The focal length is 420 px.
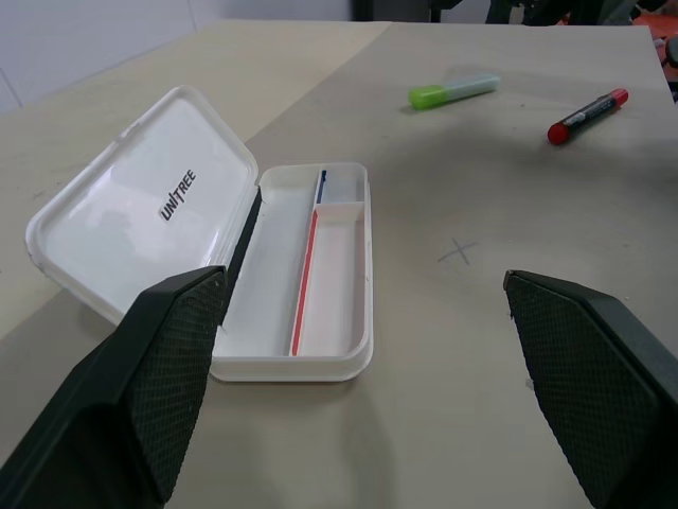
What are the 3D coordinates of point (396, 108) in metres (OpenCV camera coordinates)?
(0.063, -0.160, 0.449)

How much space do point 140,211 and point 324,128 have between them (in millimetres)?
262

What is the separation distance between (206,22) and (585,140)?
0.730 meters

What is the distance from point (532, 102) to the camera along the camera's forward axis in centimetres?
43.3

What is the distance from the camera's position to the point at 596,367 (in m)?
0.068

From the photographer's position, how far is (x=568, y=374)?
76 mm

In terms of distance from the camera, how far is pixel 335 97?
0.492 m

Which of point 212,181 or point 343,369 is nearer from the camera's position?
point 343,369

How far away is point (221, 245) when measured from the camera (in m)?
0.246

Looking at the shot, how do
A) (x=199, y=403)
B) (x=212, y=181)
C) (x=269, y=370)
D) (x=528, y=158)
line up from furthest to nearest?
(x=528, y=158)
(x=212, y=181)
(x=269, y=370)
(x=199, y=403)

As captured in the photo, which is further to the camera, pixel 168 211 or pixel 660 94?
pixel 660 94

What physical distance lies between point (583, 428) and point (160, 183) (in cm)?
20.9

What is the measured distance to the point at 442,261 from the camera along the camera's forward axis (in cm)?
25.3

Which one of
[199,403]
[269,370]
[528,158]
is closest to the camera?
[199,403]

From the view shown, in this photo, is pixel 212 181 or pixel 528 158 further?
pixel 528 158

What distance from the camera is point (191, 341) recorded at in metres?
0.080

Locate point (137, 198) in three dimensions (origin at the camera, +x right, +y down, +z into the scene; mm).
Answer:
(-97, -28, 199)

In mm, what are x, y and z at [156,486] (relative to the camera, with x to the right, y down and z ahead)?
(-29, 36, 64)

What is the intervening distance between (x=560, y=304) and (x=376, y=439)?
123 mm

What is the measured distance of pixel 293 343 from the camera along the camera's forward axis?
0.211 metres

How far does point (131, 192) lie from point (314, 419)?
5.39 inches

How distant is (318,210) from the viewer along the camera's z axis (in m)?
0.286
